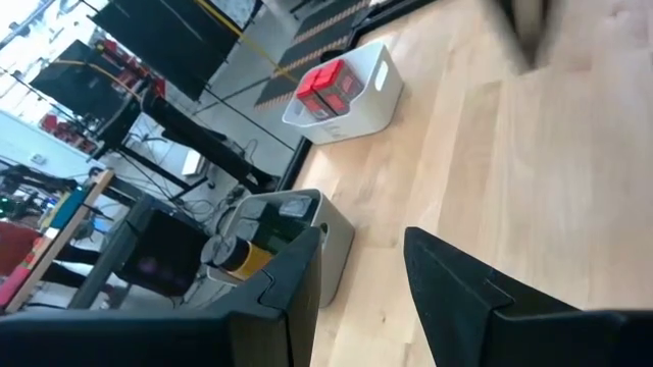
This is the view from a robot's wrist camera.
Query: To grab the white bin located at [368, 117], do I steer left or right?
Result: Right
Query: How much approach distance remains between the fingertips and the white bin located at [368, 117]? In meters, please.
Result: ~0.427 meters
